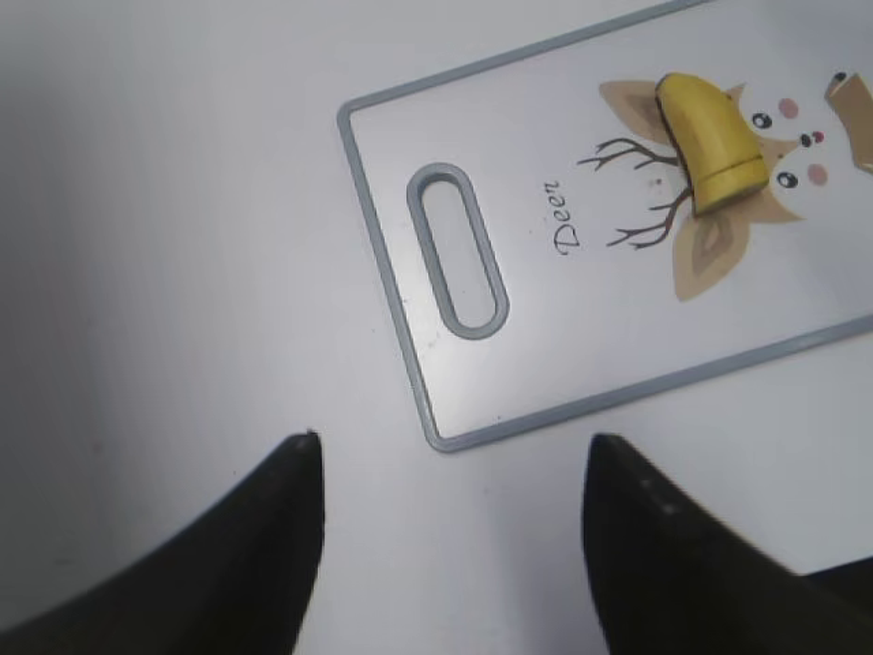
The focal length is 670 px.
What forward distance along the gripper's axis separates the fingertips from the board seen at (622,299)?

25 cm or so.

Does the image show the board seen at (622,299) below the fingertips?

No.

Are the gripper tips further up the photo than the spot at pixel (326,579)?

Yes.

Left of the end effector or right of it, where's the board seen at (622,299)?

It's right for the board seen at (622,299).

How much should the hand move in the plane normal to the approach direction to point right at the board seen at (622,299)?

Shift 10 cm to the right and 6 cm down.

